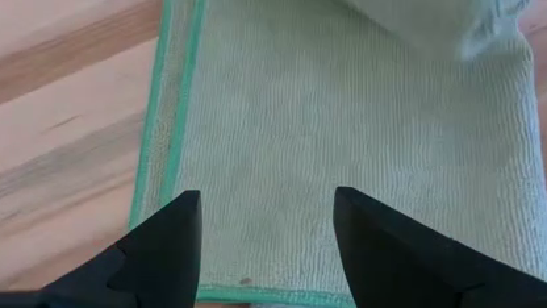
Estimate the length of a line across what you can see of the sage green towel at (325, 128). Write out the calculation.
True span ≈ 20.9 cm
Edges: (143, 128), (539, 128)
Apparent span = 539 − 143 = 396 px
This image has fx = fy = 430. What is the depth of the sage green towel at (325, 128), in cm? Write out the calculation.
Depth = focal length × true span ÷ apparent span = 430 × 20.9 ÷ 396 = 22.7 cm
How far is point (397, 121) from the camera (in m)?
0.230
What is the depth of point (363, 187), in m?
0.219
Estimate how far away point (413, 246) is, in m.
0.072
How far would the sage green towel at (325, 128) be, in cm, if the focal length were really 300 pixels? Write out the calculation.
Depth = focal length × true span ÷ apparent span = 300 × 20.9 ÷ 396 = 15.8 cm
